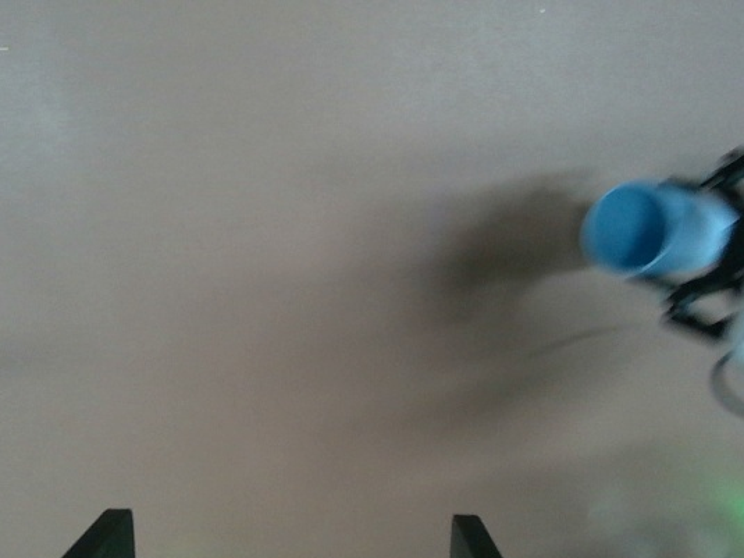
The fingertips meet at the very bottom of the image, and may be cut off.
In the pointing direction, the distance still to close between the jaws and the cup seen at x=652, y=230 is 10.8 inches.
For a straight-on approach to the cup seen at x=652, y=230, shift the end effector 10.6 inches to the right and 5.0 inches up.
